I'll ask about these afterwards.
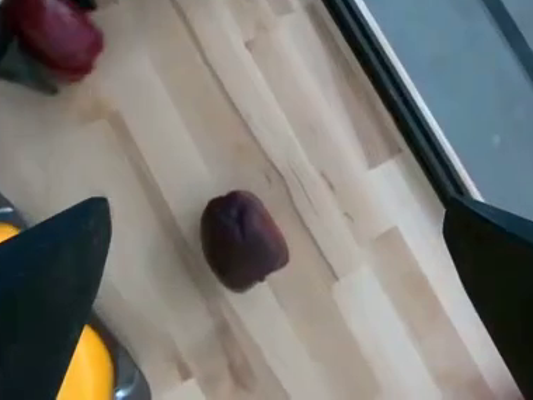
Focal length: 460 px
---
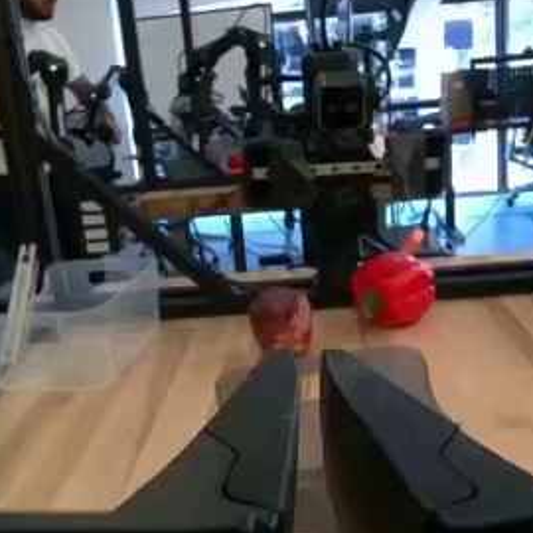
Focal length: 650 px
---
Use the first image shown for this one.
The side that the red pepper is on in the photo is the left.
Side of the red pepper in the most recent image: right.
